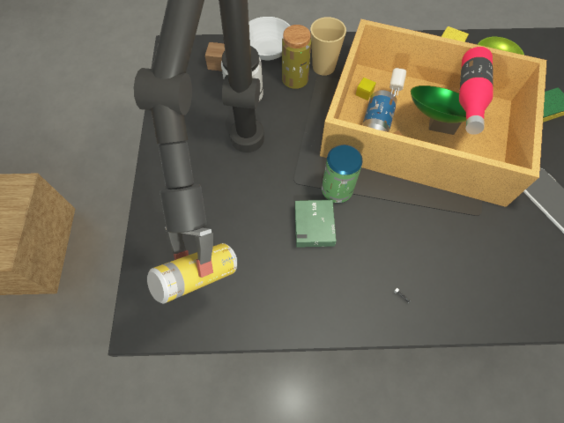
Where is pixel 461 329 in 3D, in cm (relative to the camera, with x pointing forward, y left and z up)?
(73.4, -32.5, -21.3)

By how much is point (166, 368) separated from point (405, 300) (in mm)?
957

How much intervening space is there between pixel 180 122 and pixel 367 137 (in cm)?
37.7

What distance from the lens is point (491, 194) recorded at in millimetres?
816

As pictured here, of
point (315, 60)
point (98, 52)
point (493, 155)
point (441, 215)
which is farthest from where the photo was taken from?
point (98, 52)

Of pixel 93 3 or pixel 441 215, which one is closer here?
pixel 441 215

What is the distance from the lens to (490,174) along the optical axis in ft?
2.503

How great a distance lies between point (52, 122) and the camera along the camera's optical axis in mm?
1827

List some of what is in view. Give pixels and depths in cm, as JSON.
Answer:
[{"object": "bowl", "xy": [267, 36], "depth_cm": 104.3}, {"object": "jar", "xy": [295, 55], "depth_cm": 88.0}, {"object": "box", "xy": [315, 223], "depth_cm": 79.4}]

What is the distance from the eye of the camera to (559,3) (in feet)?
7.098

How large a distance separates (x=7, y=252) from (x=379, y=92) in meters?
1.195

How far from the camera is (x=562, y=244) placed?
2.638ft

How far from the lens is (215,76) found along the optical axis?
0.996m

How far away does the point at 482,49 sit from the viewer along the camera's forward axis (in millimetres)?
839

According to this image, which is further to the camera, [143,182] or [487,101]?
[143,182]

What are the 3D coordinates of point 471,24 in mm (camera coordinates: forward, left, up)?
(2098, -984, 971)

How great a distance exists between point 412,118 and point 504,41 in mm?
344

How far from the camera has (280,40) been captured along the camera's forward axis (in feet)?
3.396
